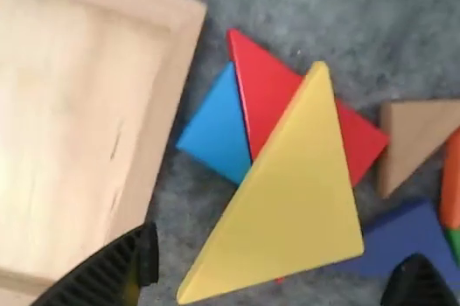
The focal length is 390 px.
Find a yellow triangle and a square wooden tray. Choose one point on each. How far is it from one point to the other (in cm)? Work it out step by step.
Yellow triangle: at (289, 221), depth ≈ 13.3 cm
Square wooden tray: at (43, 70), depth ≈ 13.1 cm
Gap across the image ≈ 9.6 cm
Depth gap = 13.3 - 13.1 = 0.2 cm
Distance = sqrt(gap across the image^2 + depth gap^2) = sqrt(9.6^2 + 0.2^2) = 9.6 cm
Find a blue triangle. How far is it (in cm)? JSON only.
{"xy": [213, 137], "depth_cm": 13.5}
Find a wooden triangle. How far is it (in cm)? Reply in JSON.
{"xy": [418, 125], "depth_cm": 13.9}
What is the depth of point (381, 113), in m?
0.142
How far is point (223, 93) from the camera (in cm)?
13.2
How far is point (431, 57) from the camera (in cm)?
14.1
